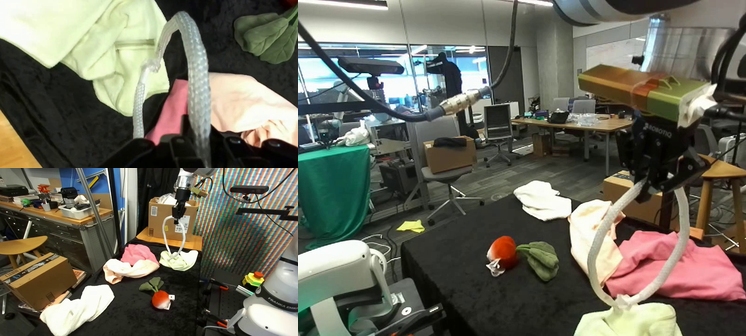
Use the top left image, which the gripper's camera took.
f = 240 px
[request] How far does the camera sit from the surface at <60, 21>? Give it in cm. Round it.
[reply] 38 cm.
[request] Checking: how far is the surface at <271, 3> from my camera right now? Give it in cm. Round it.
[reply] 46 cm.
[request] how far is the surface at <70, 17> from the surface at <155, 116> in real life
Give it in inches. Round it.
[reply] 9 in.
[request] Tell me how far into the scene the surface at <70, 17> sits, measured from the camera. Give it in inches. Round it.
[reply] 15 in.
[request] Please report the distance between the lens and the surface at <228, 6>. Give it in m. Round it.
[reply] 0.45 m.
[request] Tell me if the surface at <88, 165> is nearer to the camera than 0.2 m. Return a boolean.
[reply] False
